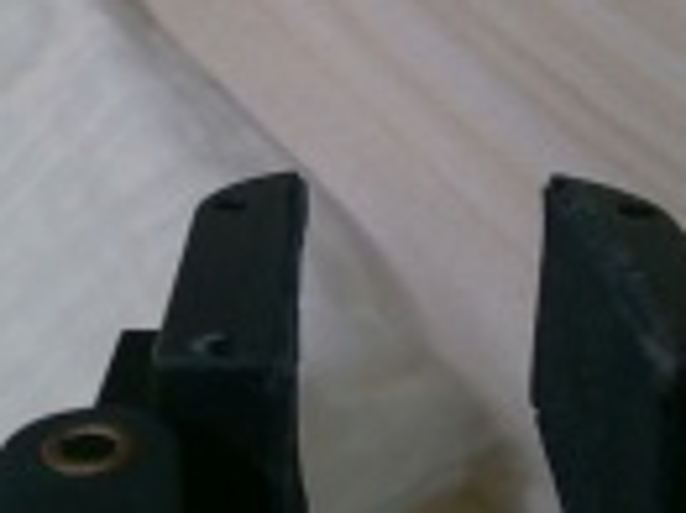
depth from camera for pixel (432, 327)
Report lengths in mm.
Somewhere near 141 mm.
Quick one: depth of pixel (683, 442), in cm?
Its depth is about 7.3 cm.
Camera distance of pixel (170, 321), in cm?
Approximately 7.7 cm.
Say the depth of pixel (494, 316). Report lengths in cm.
It's 14.1 cm away.
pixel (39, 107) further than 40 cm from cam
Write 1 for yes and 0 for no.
0
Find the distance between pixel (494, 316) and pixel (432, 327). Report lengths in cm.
Approximately 0.8 cm.
